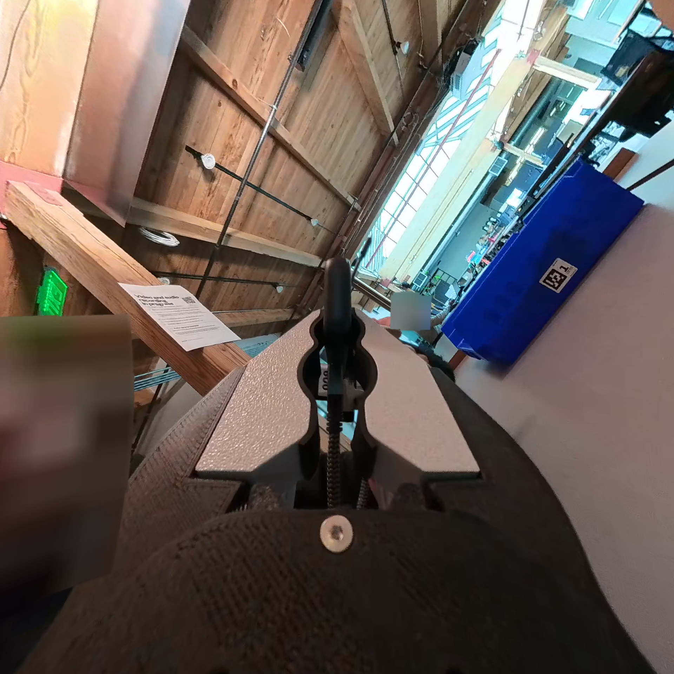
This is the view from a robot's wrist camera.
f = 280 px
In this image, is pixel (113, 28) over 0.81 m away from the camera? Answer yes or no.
Yes
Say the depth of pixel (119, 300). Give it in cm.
Close to 118 cm.
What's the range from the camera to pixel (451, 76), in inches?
I'd say 169 in.
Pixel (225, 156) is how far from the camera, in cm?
286 cm from the camera.
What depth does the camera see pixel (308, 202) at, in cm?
I'd estimate 441 cm.
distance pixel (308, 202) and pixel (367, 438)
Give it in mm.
About 4854 mm apart.
